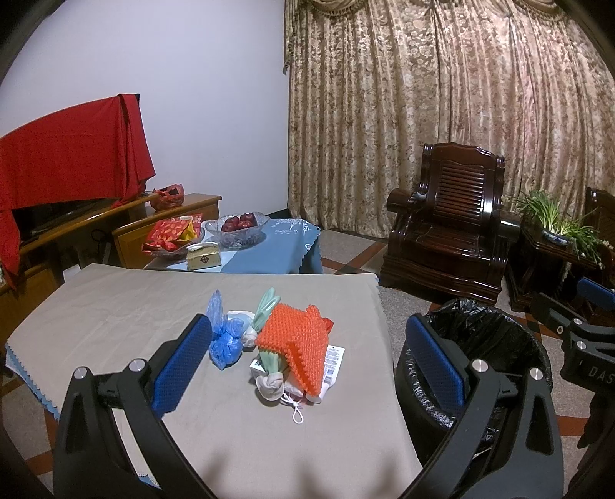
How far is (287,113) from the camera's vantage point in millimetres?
2471

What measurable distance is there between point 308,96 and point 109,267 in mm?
2489

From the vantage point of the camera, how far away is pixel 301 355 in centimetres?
29.8

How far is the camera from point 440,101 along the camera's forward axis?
147.5 centimetres

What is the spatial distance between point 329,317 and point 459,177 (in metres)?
1.67

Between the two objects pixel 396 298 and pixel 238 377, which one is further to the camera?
pixel 396 298

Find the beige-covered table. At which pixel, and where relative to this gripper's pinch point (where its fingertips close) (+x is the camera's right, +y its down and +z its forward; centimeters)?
(115, 307), offset (-59.0, 13.4, 39.3)

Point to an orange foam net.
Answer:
[293, 343]

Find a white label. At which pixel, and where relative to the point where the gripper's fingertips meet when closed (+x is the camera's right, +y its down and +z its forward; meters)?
[331,360], offset (0.041, 0.166, 0.274)

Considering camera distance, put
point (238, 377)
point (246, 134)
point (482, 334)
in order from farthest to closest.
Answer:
point (246, 134), point (482, 334), point (238, 377)

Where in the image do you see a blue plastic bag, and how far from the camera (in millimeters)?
[224,338], 406 millimeters

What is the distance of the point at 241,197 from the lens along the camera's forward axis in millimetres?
2296

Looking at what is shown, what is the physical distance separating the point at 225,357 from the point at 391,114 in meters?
2.27

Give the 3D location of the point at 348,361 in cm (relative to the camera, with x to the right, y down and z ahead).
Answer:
(7.2, 20.4, 40.4)

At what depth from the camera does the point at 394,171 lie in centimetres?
206.1

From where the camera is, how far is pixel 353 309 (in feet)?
1.81

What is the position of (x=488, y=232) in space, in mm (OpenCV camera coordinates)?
(1263, -140, 1322)

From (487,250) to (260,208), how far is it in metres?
2.19

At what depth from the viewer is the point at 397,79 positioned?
165.2 centimetres

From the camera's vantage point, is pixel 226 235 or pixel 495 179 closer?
pixel 226 235

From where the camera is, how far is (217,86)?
167.3cm
